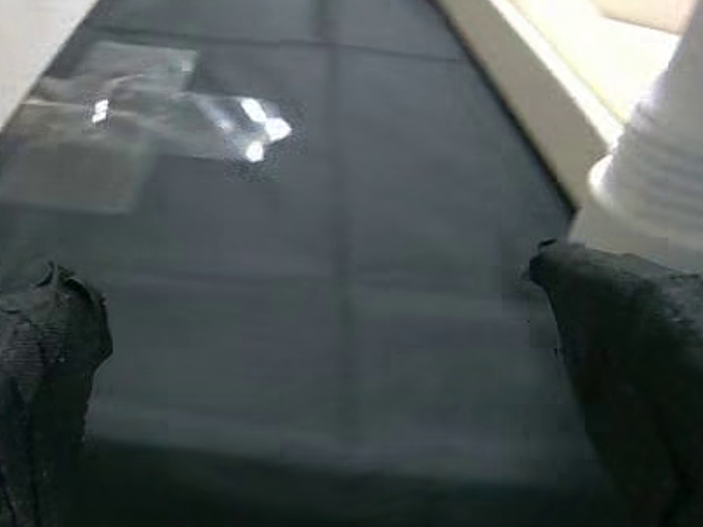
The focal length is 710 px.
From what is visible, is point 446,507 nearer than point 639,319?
No

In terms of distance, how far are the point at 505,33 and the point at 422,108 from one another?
0.216ft

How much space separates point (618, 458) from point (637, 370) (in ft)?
0.039

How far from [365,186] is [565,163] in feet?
0.284

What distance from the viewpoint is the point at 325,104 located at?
33.0 centimetres

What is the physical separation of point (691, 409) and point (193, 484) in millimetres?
133

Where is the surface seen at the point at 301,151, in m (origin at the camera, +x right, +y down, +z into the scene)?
(-0.021, -0.047, 0.296)

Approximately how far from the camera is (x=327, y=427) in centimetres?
19.2

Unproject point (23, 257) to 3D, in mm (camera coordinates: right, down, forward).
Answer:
(-106, -2, 223)

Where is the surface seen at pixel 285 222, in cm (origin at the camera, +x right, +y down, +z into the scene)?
(-2.4, -1.5, 25.7)

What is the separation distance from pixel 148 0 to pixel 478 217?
0.826ft

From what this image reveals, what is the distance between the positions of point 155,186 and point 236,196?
31mm

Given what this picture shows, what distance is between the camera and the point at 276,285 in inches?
9.08

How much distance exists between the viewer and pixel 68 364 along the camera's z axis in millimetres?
84

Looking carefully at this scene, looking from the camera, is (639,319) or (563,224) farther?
(563,224)

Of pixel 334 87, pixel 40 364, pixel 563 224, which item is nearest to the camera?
pixel 40 364

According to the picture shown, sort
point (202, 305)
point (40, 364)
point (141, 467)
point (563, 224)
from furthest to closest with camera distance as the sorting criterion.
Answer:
point (563, 224)
point (202, 305)
point (141, 467)
point (40, 364)

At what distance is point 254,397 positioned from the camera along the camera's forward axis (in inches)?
7.72

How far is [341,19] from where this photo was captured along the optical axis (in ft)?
1.356

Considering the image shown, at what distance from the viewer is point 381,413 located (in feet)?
0.651

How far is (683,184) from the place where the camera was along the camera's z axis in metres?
0.221

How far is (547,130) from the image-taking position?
1.040ft

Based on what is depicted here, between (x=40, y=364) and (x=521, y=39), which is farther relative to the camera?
(x=521, y=39)
